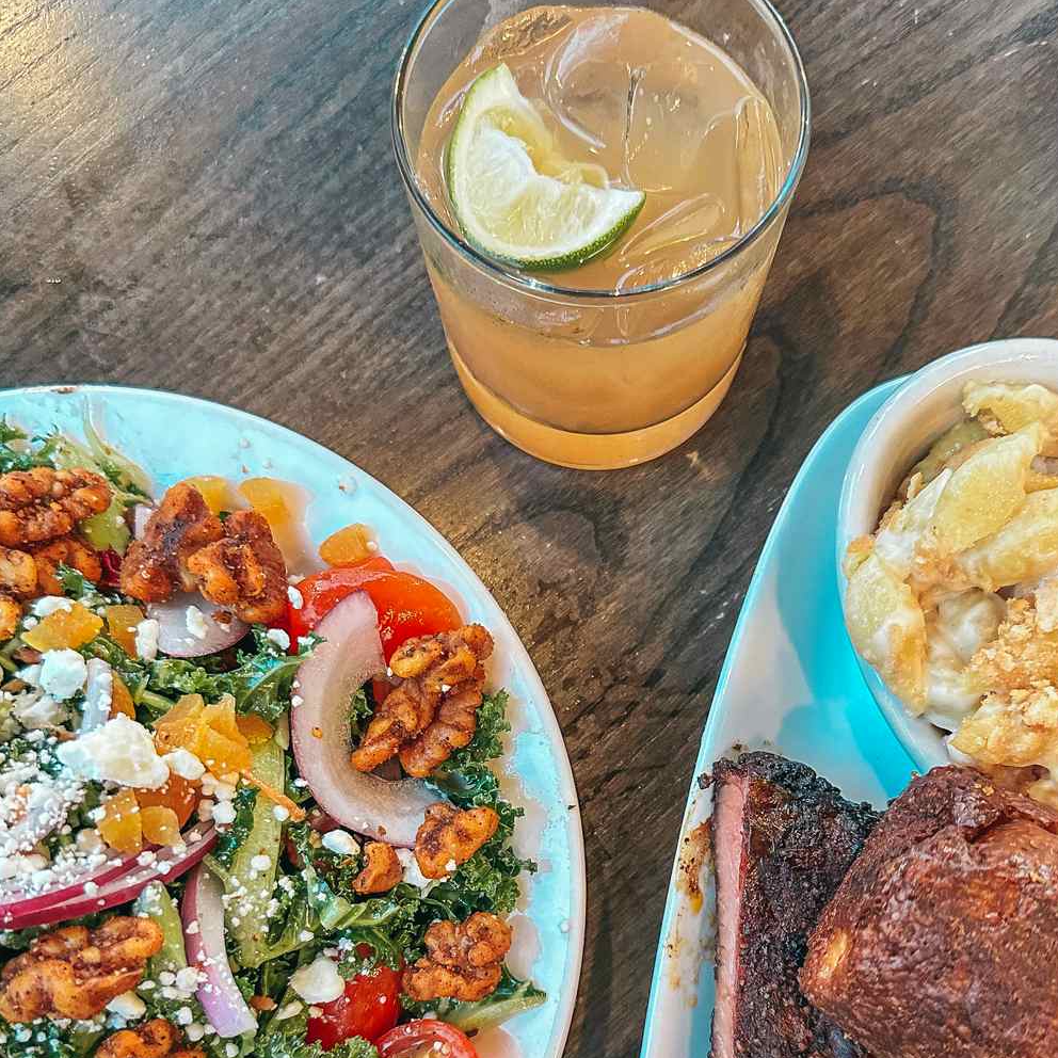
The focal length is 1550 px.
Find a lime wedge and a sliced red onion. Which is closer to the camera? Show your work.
Lime wedge: pixel (526, 185), depth ≈ 30.3 cm
Sliced red onion: pixel (335, 734), depth ≈ 33.8 cm
Depths: 30.3 < 33.8
Closer to the camera: lime wedge
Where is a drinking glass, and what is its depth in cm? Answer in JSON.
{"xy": [563, 327], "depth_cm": 30.4}
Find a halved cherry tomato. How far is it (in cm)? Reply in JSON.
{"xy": [382, 591], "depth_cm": 34.0}
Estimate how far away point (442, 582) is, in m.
0.34
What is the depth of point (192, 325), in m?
0.38
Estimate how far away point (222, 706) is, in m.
0.33
